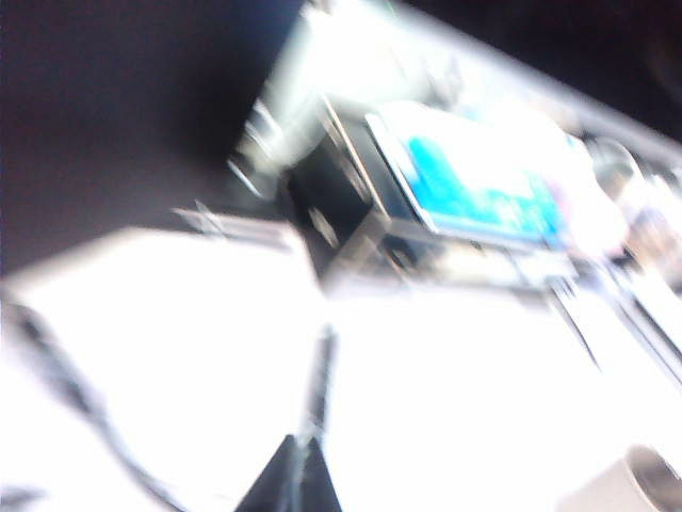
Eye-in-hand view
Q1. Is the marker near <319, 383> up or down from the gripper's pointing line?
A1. Down

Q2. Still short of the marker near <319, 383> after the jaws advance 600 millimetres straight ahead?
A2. No

